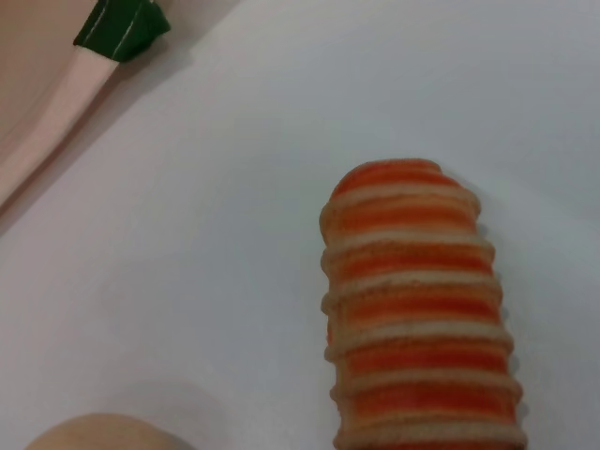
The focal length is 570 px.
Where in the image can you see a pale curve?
(94, 433)

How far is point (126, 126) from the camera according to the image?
0.292 metres

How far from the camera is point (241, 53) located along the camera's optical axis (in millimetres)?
304

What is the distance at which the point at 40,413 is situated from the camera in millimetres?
227

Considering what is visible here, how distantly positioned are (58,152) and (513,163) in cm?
22.0

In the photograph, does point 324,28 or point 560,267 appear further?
point 324,28

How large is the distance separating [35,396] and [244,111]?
15.8cm

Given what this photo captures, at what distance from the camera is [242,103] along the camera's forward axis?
0.288 m

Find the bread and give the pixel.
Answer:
[421,328]

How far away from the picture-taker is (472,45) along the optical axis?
0.283 meters

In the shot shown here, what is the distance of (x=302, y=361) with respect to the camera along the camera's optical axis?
0.220 metres

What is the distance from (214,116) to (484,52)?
0.137 metres

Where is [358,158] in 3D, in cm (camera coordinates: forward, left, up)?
(26.1, -2.4, 3.1)

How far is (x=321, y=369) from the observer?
217 millimetres

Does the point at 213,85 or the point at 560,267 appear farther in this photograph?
the point at 213,85

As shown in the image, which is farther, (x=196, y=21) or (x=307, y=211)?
(x=196, y=21)

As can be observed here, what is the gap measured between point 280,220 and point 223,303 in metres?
0.044

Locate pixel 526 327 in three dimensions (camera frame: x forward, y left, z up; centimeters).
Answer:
(21.3, -8.2, -3.8)

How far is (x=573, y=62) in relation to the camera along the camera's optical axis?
0.268 metres
